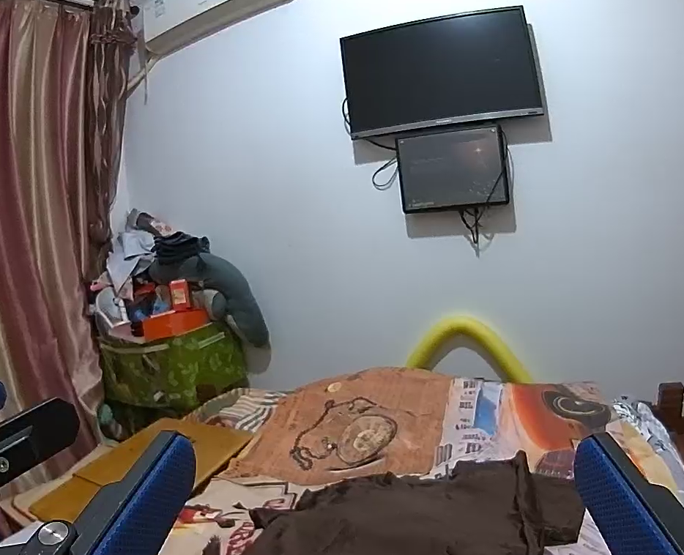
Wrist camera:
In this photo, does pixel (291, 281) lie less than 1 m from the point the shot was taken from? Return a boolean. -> False
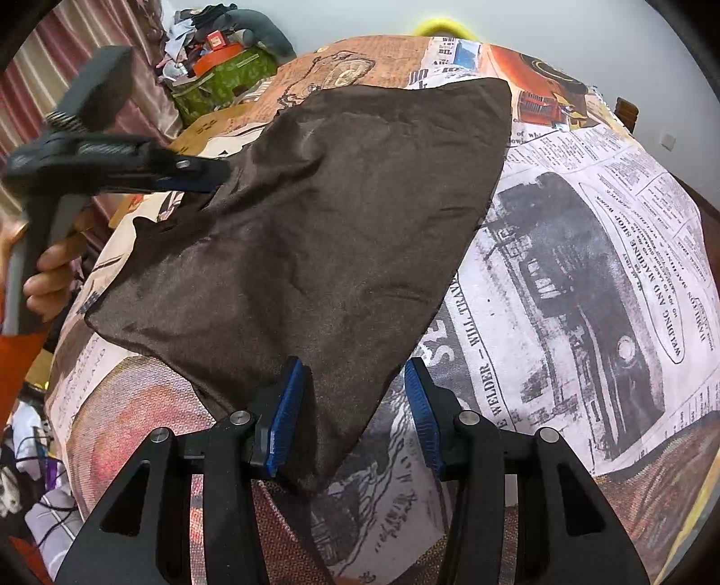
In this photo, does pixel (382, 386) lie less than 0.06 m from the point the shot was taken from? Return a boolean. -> False
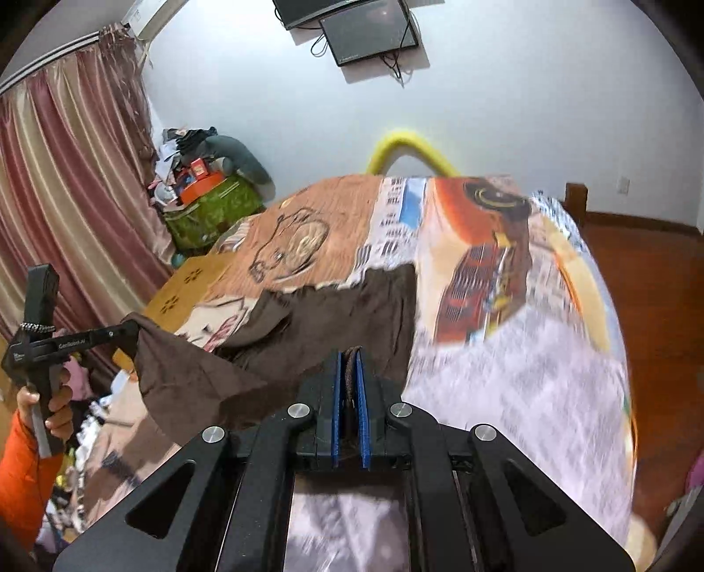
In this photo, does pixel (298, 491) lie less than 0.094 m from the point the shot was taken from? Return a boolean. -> False
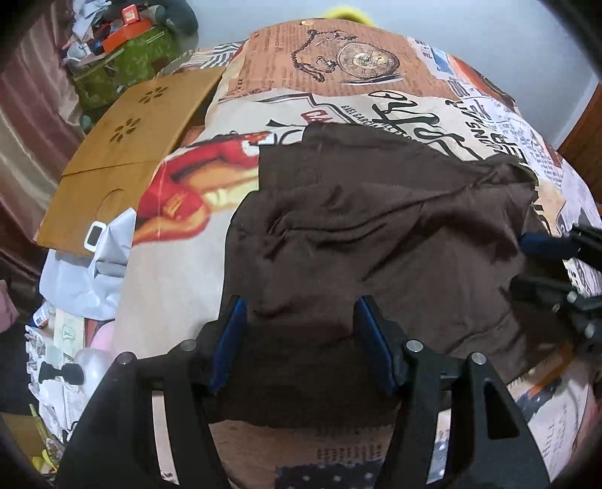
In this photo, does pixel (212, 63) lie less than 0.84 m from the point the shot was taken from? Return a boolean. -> True
